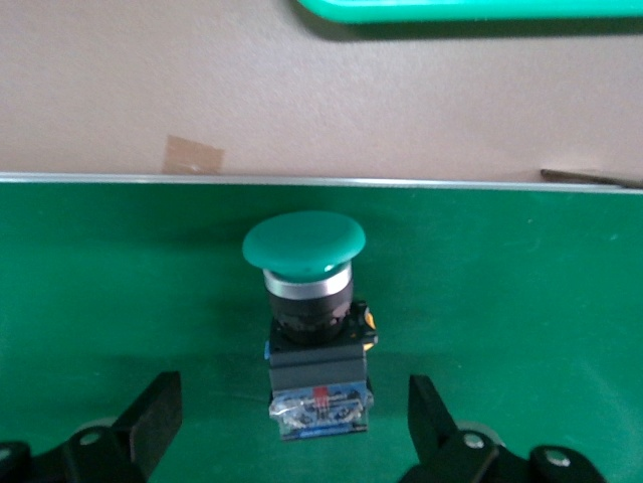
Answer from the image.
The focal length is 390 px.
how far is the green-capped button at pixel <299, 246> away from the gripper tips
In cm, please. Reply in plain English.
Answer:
7.0 cm.
